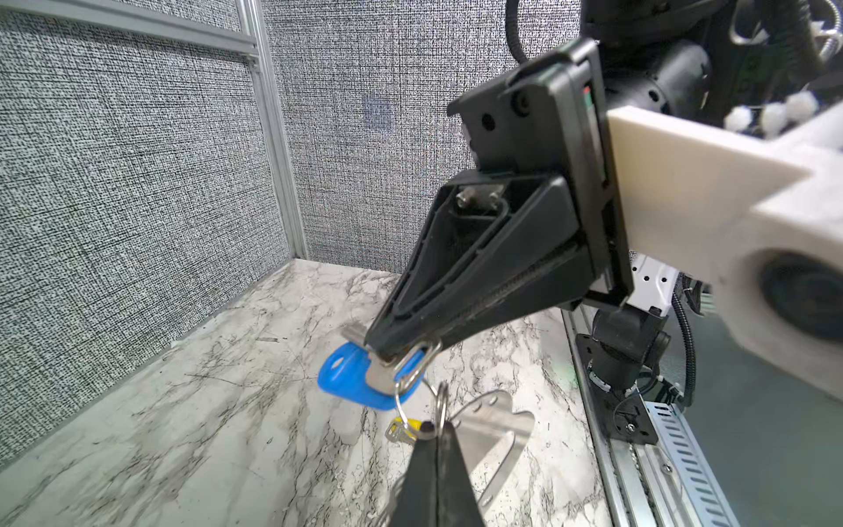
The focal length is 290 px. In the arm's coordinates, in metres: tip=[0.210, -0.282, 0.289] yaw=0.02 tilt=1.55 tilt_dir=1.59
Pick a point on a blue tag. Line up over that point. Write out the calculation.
Blue tag: at (344, 368)
Going straight down, the gripper lands: below the picture
Error right in the picture ~ -0.032 m
Error up in the picture ~ 0.020 m
Picture right, in the arm's axes = (cos(yaw), sin(yaw)) = (cos(0.02), sin(0.02)) = (1.000, 0.020)
Picture up, in the arm's axes = (-sin(yaw), cos(yaw)) = (-0.020, 1.000)
Move = error right * picture right + error up * picture up = -0.032 * (1.000, 0.020) + 0.020 * (-0.020, 1.000) = (-0.032, 0.019) m
New position = tip + move = (0.210, -0.282) + (-0.032, 0.019) = (0.178, -0.263) m
Distance to move = sqrt((-0.032)**2 + 0.019**2) = 0.037 m
Lined up before the move (within 0.02 m)? 0.037 >= 0.02, so no
